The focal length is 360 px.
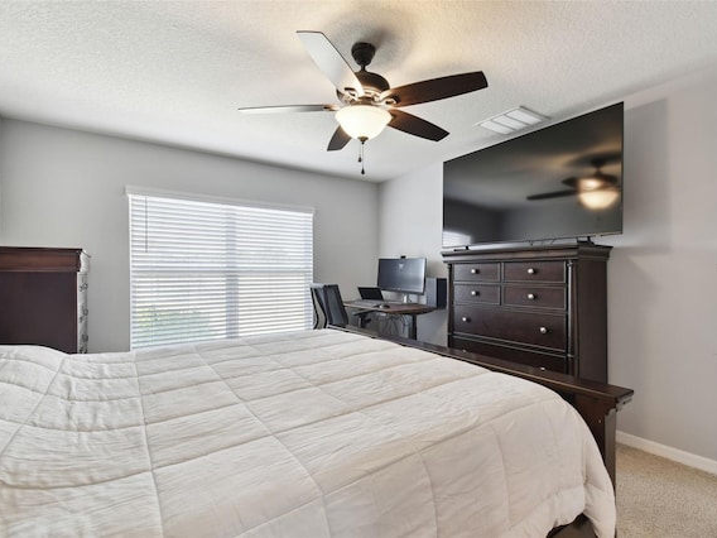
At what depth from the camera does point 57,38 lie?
1.92m

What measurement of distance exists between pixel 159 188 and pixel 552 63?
11.2 ft

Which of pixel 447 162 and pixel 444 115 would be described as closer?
pixel 444 115

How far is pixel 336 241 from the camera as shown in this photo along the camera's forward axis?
466 centimetres

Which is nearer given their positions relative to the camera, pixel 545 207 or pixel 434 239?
pixel 545 207

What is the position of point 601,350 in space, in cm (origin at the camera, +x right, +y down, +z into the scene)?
(173, 58, 255)

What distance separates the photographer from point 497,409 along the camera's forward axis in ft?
3.51

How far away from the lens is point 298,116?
287cm

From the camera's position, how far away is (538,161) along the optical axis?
107 inches

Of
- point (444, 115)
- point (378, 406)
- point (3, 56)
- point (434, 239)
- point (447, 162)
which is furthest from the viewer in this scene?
point (434, 239)

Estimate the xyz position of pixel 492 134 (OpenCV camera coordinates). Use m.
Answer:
(1.20, -1.20, 3.21)

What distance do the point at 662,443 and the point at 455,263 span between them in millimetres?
1857

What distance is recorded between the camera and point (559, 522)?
1.08m

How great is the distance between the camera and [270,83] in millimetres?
2362

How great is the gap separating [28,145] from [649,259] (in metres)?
4.84

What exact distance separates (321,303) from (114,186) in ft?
7.25

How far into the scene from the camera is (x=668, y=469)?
217cm

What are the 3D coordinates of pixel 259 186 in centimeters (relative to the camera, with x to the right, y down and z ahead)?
(-112, -94, 409)

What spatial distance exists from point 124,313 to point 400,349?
2.83 m

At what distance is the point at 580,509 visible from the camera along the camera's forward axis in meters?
1.13

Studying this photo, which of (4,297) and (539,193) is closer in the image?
(4,297)

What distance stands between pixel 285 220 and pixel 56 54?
2.48 m

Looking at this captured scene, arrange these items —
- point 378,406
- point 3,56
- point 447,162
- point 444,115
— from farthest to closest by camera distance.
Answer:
point 447,162 → point 444,115 → point 3,56 → point 378,406
